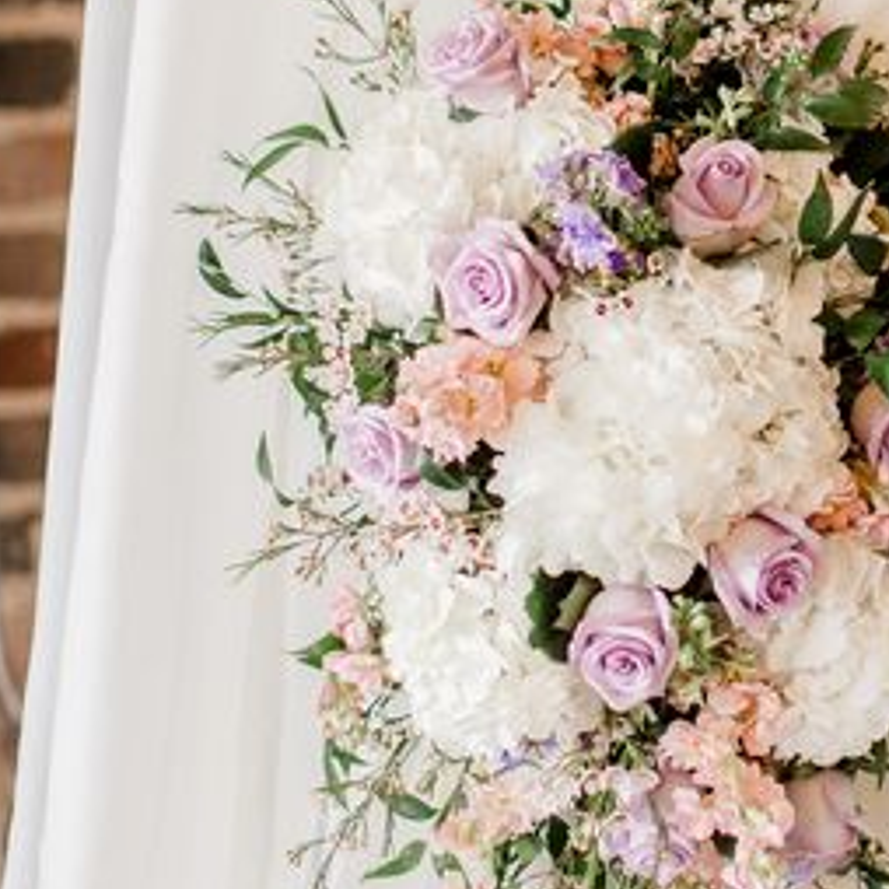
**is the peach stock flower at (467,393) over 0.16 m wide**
No.

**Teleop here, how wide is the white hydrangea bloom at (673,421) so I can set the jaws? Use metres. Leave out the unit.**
0.15

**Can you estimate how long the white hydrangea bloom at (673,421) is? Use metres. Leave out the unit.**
0.21

